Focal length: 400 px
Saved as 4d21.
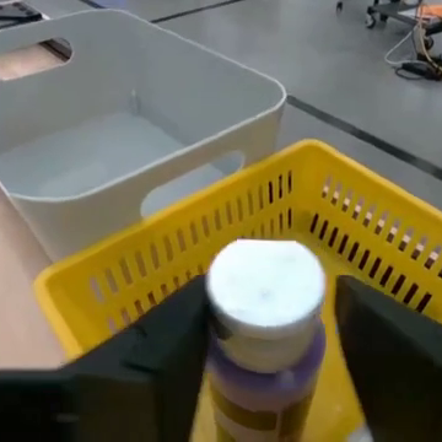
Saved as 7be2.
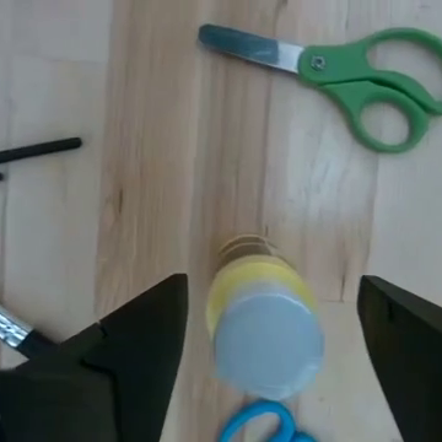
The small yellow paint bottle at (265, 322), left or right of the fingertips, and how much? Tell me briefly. Maybe 0.4 cm to the left.
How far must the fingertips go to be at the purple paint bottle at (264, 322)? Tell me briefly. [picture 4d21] Estimated at 2.8 cm.
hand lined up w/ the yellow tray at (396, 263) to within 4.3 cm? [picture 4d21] No
